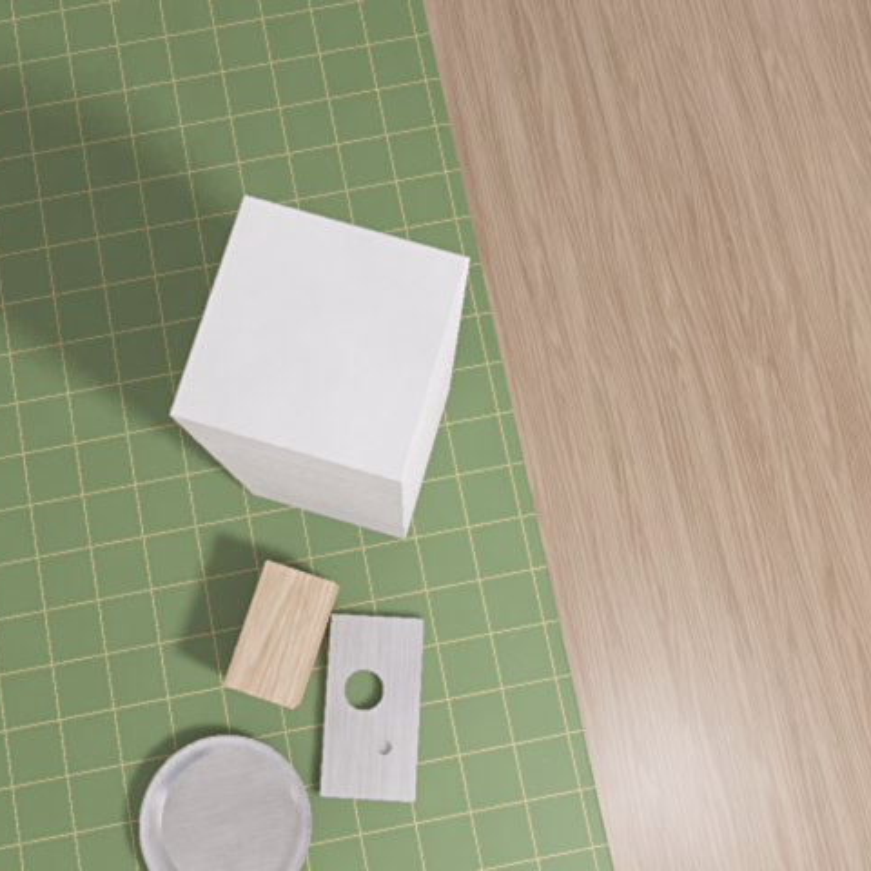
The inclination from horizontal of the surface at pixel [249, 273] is 0°.
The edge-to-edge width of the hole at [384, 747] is 9 mm.
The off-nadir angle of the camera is 11°.
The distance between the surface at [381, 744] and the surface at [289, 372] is 310 mm.
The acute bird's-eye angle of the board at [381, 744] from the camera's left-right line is 87°.
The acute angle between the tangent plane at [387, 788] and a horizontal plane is 0°.
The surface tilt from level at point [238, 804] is 0°.
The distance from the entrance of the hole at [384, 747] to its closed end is 5 mm.
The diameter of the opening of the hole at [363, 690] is 25 mm.
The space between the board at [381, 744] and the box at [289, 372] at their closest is 50 mm.
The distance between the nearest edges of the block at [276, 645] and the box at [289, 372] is 40 mm.
